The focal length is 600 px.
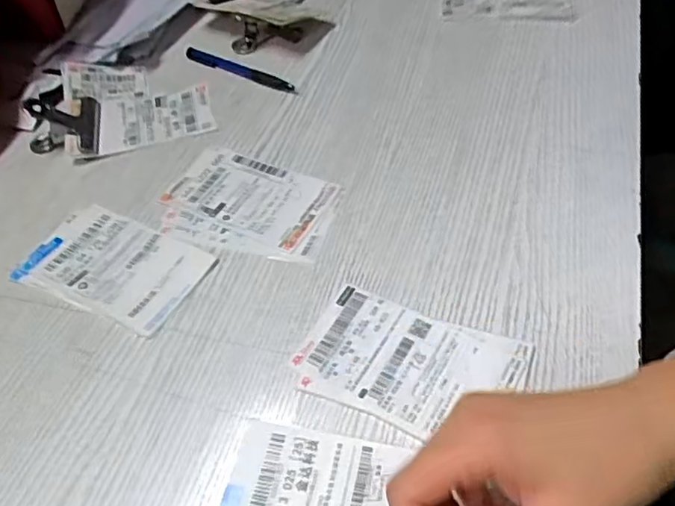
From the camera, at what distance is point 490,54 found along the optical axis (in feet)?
1.899

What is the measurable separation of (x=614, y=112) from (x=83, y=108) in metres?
0.473

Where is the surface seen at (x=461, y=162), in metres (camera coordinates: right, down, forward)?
(0.100, -0.073, 0.484)

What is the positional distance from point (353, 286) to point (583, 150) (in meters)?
0.228

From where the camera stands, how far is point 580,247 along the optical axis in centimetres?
42.2

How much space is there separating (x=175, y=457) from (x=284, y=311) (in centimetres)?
11.3

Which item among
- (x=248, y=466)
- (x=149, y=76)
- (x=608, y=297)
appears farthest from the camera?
(x=149, y=76)

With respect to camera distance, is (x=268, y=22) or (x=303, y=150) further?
(x=268, y=22)

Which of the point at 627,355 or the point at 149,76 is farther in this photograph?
the point at 149,76

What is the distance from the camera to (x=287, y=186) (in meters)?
0.481

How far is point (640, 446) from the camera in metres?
0.233

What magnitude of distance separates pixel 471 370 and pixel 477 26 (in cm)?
39.4

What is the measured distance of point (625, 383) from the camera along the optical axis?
26.8 cm

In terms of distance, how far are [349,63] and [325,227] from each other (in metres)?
0.214

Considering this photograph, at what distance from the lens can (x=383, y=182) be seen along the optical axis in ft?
1.568

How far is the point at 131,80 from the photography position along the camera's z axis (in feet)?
1.932

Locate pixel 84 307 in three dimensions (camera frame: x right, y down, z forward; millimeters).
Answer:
(-176, 38, 419)

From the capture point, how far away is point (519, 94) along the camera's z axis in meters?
0.540

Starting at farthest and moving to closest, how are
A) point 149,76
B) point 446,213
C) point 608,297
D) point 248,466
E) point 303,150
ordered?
1. point 149,76
2. point 303,150
3. point 446,213
4. point 608,297
5. point 248,466

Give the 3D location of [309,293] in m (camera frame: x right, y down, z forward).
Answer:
(-0.019, 0.028, 0.412)

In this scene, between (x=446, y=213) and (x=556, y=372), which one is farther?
(x=446, y=213)

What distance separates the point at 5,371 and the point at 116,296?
0.271 feet

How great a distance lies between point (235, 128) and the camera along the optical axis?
533 millimetres
